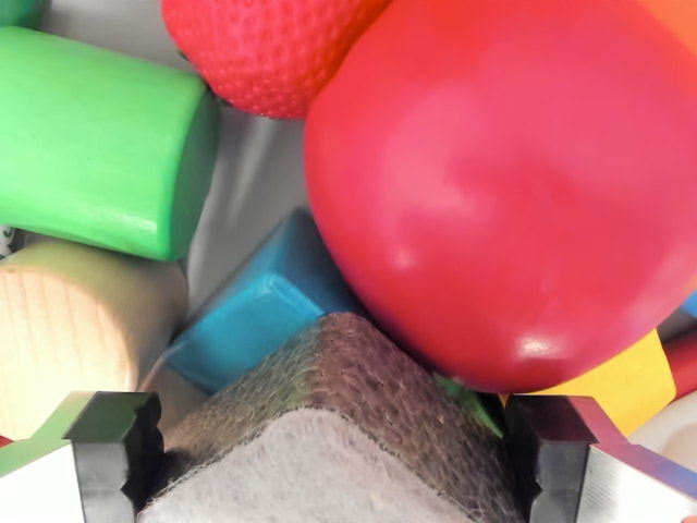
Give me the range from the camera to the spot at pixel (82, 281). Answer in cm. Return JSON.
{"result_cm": 11.4}
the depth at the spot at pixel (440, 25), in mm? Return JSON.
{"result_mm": 88}
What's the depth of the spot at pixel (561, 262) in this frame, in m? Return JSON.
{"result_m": 0.084}
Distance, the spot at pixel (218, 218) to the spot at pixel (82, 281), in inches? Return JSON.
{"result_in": 1.7}
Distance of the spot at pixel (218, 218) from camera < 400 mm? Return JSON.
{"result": true}
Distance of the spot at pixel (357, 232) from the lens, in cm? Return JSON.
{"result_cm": 9.5}
